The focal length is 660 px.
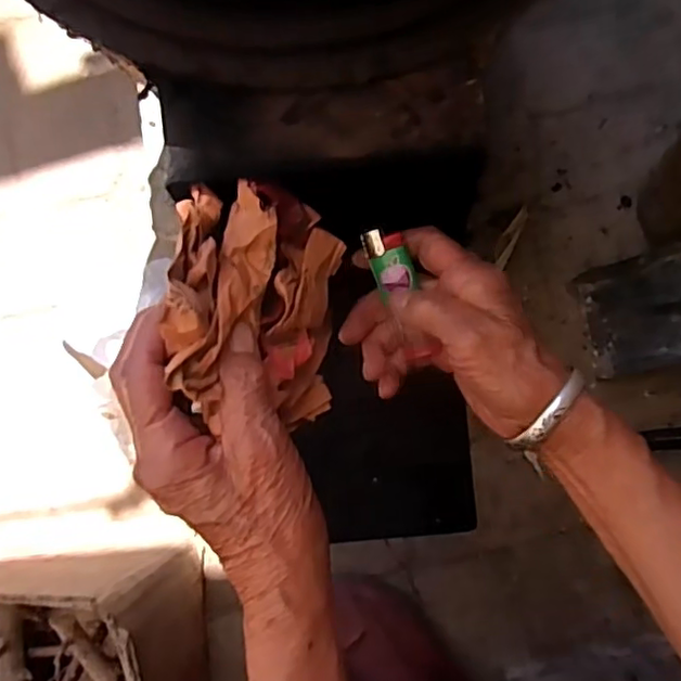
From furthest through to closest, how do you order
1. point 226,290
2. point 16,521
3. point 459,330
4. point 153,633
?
1. point 16,521
2. point 153,633
3. point 459,330
4. point 226,290

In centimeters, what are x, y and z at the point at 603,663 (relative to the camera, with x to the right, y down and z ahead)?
(25.9, 31.4, 64.7)

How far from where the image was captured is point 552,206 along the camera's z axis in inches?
29.43

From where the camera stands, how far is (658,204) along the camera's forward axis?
717 mm

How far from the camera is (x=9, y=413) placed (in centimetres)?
76.8

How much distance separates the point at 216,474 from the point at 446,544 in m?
0.489

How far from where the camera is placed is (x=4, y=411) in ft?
2.523

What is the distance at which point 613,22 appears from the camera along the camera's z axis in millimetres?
775

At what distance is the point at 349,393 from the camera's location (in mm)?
464

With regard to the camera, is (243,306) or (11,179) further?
(11,179)

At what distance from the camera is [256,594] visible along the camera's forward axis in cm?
28.6

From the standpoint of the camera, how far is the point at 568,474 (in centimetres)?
33.6

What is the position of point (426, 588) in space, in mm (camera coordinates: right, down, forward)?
(93, 261, 709)

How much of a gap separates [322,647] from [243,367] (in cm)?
12.2

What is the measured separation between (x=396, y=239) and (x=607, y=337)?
446 mm

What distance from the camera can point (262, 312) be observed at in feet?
1.062

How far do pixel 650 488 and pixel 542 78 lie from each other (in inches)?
23.85

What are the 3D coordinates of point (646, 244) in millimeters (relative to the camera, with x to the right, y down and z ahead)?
(352, -111, 728)

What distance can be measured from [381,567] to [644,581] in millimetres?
420

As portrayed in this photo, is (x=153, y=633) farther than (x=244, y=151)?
Yes

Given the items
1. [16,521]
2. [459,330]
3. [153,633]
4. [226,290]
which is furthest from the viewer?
[16,521]

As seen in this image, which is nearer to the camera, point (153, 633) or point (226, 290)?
point (226, 290)

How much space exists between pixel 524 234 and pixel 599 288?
0.104 meters
